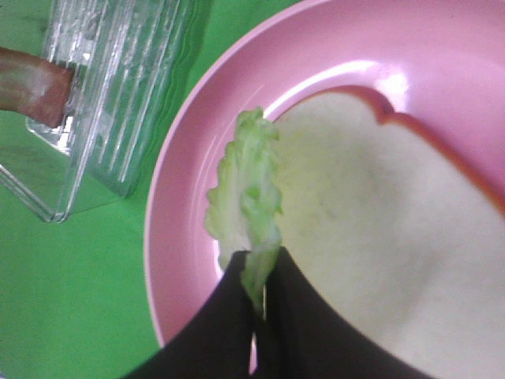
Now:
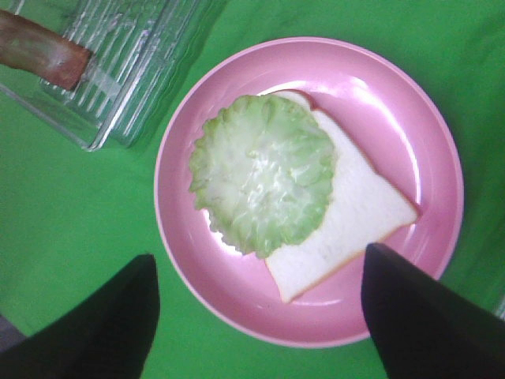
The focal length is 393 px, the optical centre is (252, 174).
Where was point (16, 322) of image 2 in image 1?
out of view
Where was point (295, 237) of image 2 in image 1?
hidden
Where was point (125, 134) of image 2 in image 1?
[120, 181]
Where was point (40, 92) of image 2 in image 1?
[30, 135]
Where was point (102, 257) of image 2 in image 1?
[116, 346]
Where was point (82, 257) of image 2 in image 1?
[95, 343]
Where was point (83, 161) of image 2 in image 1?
[81, 217]
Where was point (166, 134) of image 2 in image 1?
[153, 186]
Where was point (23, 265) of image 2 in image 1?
[40, 346]
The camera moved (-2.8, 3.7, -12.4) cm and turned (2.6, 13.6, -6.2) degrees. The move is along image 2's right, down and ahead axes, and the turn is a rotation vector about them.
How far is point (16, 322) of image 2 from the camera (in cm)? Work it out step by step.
In image 1: out of view, so can't triangulate
Depth: about 37.6 cm
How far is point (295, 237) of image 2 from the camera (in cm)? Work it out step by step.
In image 1: hidden, so can't triangulate
Depth: about 27.4 cm
